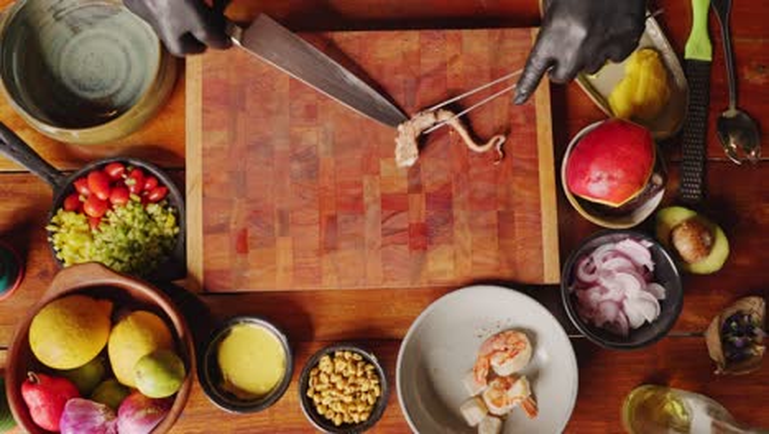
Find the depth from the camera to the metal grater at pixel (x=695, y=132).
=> It's about 1126 millimeters away.
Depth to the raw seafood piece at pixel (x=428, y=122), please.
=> The depth is 1091 millimeters.
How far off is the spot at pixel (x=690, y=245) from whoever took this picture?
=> It's 1079 millimeters away.
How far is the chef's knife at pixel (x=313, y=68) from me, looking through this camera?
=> About 1099 millimeters.
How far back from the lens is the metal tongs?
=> I'd say 1115 millimeters.
